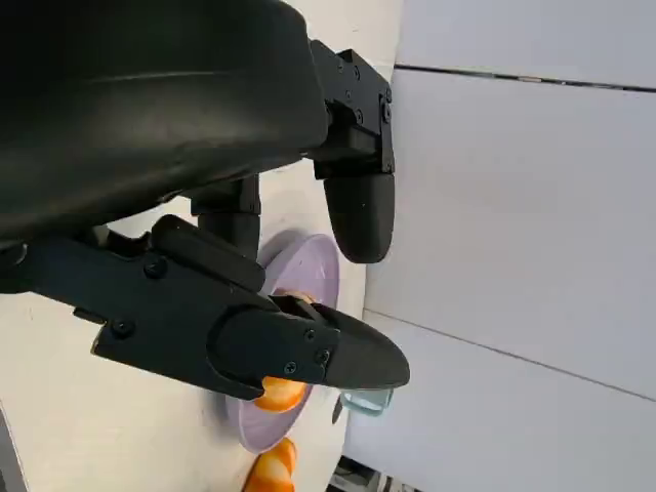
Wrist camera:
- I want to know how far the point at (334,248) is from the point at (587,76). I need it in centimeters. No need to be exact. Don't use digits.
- Thirty-six centimetres
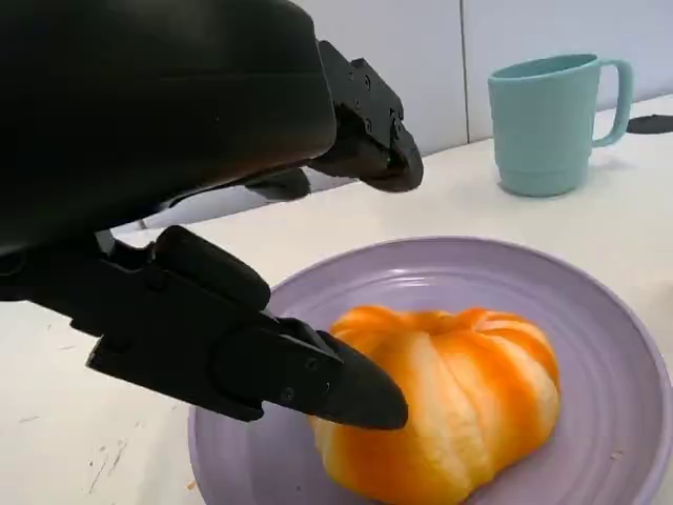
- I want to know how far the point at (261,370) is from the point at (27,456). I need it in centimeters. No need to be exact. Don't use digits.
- Twenty-two centimetres
